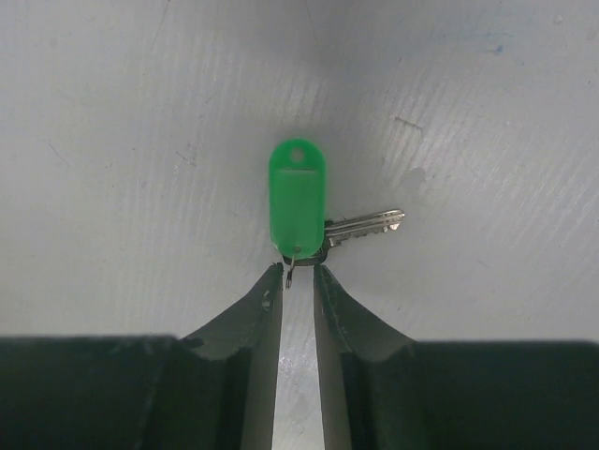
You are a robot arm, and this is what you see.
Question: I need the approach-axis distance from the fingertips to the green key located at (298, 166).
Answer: 27 mm

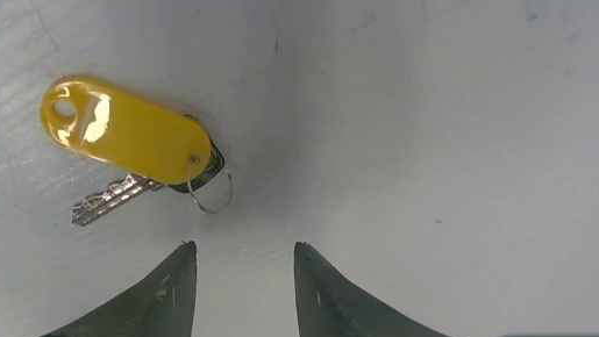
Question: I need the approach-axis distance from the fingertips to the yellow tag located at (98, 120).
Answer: 15 mm

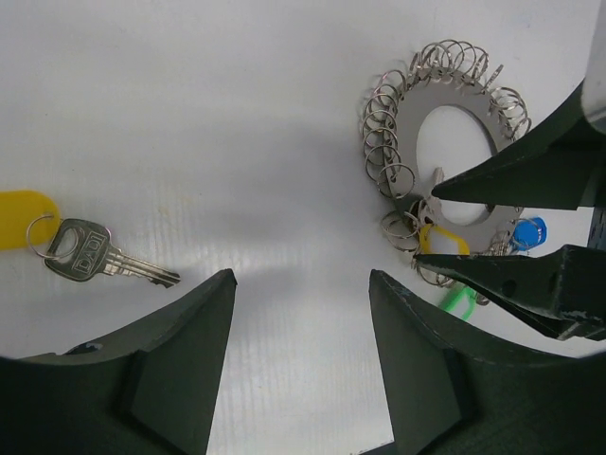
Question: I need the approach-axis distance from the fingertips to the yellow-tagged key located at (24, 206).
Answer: 17 mm

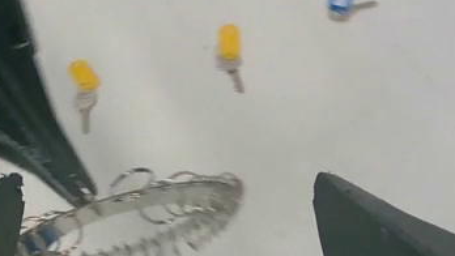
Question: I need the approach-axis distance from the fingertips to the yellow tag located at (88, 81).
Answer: 326 mm

